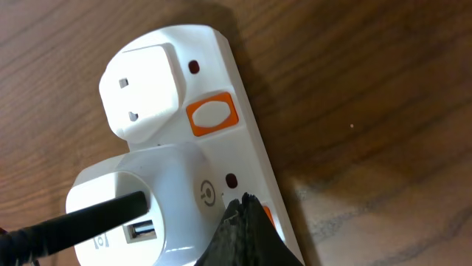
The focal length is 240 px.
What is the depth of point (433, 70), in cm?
9.6
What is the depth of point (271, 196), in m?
0.108
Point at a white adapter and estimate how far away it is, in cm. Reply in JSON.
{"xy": [195, 162], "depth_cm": 8.8}
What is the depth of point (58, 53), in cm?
18.3
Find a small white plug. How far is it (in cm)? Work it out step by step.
Pixel: (138, 82)
Opposite edges: (128, 51), (152, 134)
Span in the image = √((152 − 128)² + (134 − 51)²) = 86 px
Real span ≈ 4.4 cm
Depth = focal length × real span ÷ span in the image = 240 × 4.4 ÷ 86 = 12.3 cm
